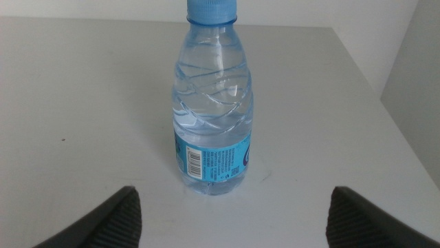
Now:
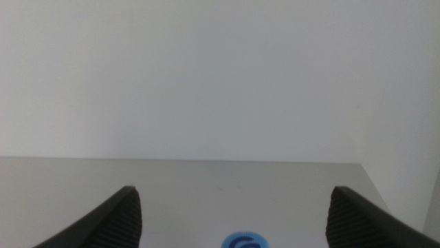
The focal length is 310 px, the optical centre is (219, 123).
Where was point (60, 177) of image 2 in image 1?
[23, 32]
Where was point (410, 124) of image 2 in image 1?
out of view
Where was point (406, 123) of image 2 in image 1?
out of view
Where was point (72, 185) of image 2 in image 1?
[37, 39]
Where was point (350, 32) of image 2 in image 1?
out of view
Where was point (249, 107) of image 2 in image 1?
out of view
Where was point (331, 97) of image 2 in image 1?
out of view
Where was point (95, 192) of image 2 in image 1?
[63, 44]
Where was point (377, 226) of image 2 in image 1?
on the gripper
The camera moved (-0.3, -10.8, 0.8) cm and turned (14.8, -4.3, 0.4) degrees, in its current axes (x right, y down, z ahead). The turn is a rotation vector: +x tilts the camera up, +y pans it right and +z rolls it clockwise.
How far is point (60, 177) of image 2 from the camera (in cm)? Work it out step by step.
In image 1: (23, 32)
Lens distortion: small
Corrected for the turn = (23, 32) rotated by (-14.8, 4.3, -0.4) degrees = (61, 118)
Parallax in y = 118 - 177 = -59 px
Pixels from centre = 118 - 123 = -5 px
Depth = (focal length * move down - pixels from centre * move ahead) / parallax = (310 * (-10.8) - (-5) * 0.8) / (-59) = (-3348 - (-4)) / (-59) = -3344 / (-59) = 56.7 cm
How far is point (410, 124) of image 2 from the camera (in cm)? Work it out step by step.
In image 1: out of view, so can't triangulate
Estimated depth ≈ 58.0 cm
